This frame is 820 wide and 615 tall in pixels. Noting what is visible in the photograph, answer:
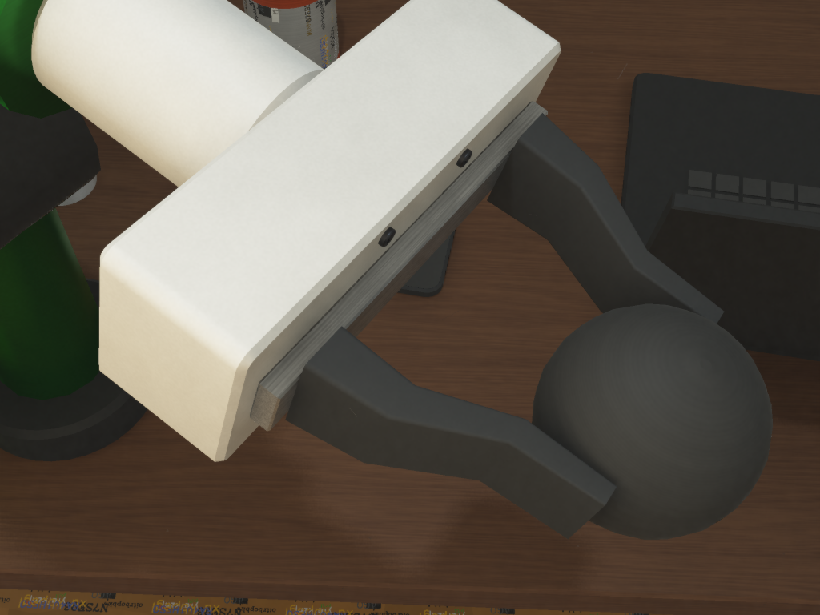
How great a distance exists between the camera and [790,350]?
0.65 m

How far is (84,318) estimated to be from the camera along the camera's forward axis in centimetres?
57.3

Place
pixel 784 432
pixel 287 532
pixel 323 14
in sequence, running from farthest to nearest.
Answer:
pixel 323 14 > pixel 784 432 > pixel 287 532

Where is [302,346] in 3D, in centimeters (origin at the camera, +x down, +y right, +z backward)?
(0.9, -2.4, -22.7)

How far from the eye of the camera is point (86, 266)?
69.8 centimetres

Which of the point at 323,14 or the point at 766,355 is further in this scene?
the point at 323,14

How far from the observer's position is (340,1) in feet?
2.82

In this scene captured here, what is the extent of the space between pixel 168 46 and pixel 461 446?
11.8cm

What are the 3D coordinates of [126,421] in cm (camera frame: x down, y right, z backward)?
(6.8, -16.9, -61.4)

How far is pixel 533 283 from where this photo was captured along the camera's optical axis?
27.20 inches

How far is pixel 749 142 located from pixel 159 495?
0.48 metres

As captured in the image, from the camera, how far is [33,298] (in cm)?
52.8

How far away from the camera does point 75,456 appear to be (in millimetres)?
609

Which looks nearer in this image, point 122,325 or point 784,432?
point 122,325

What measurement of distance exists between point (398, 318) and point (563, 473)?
1.486 feet

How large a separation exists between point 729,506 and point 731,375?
0.100 ft

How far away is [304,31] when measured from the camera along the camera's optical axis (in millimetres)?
747

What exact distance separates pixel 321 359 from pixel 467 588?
38.2cm

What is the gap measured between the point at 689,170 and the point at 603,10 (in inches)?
7.74

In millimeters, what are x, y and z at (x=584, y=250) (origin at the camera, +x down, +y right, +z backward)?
(-15, 47, -276)

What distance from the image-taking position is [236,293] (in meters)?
0.21

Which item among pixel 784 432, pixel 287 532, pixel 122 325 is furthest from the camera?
pixel 784 432

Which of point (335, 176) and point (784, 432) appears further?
point (784, 432)
